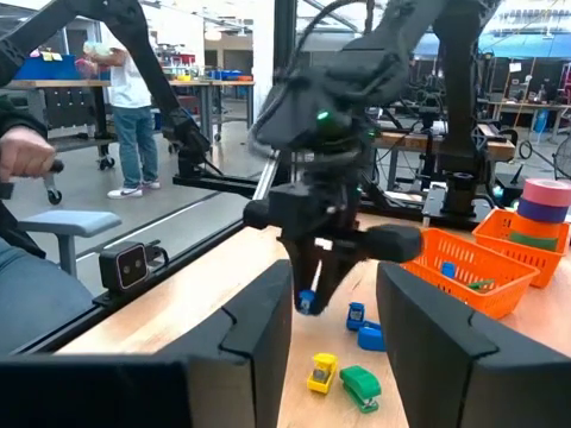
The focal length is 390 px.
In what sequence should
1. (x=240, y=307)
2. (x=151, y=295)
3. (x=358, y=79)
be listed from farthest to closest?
(x=151, y=295), (x=358, y=79), (x=240, y=307)

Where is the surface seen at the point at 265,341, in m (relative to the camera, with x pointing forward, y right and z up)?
(0.066, -0.003, -0.022)

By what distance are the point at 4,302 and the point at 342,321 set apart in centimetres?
40.6

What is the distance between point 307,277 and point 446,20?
16.59 inches

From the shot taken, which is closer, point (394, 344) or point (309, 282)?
point (394, 344)

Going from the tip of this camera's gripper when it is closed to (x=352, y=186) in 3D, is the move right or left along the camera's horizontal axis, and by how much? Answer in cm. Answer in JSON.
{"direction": "right", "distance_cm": 4.8}

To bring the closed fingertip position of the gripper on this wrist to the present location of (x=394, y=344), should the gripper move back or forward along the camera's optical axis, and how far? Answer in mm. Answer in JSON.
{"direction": "back", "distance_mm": 20}

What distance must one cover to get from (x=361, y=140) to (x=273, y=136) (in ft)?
0.27

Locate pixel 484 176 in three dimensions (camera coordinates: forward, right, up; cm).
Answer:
(66.1, 35.2, 6.6)

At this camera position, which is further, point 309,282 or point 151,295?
point 151,295

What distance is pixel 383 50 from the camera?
368 mm

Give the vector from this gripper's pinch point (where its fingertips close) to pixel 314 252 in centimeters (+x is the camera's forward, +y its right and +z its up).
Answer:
(27.8, 1.4, -2.0)

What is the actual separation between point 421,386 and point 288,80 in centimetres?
31.4

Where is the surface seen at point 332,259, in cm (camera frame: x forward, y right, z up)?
(38.7, 4.8, -4.6)

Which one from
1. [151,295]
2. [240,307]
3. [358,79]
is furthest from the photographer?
[151,295]

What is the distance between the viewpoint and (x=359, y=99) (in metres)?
0.34

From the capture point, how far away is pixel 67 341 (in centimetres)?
39.0

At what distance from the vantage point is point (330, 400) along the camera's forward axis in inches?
12.25

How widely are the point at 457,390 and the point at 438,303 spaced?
0.02 meters

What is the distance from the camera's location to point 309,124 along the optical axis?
12.98 inches

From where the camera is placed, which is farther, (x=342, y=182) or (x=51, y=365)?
(x=342, y=182)

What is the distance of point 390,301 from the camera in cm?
9.1

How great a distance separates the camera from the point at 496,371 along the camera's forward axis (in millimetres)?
52

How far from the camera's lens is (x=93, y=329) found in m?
0.40

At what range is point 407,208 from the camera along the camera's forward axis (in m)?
0.72

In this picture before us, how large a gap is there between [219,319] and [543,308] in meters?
0.50

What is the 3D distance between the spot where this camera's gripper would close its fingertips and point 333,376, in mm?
262
